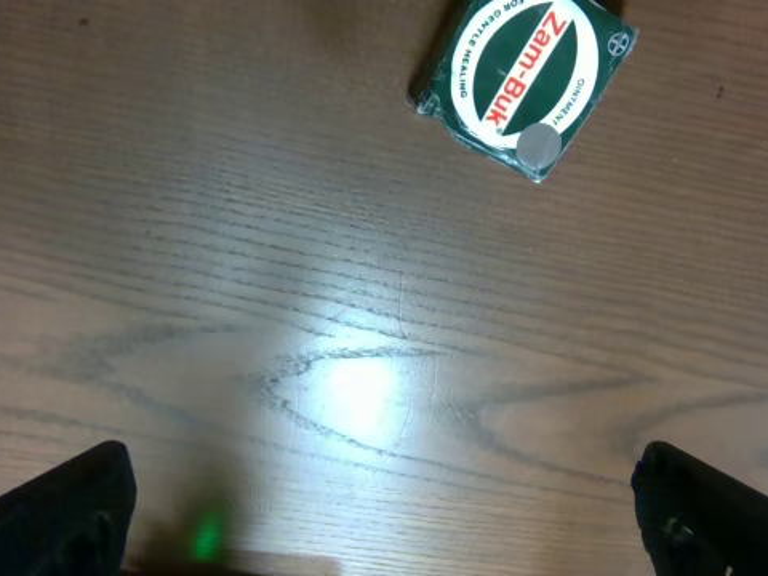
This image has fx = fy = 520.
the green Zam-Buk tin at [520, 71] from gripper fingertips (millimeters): 156
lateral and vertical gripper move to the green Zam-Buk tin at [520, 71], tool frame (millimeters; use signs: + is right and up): (52, 61)
